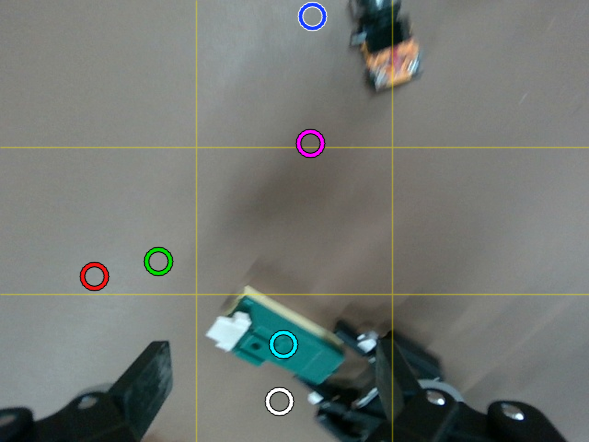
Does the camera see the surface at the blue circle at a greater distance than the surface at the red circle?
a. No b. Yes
a. No
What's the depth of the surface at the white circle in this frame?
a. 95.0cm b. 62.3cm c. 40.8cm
c. 40.8cm
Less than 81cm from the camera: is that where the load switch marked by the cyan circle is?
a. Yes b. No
a. Yes
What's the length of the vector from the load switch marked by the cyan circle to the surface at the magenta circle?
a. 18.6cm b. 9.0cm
a. 18.6cm
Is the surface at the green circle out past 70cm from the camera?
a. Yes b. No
b. No
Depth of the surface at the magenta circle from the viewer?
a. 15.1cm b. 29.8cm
b. 29.8cm
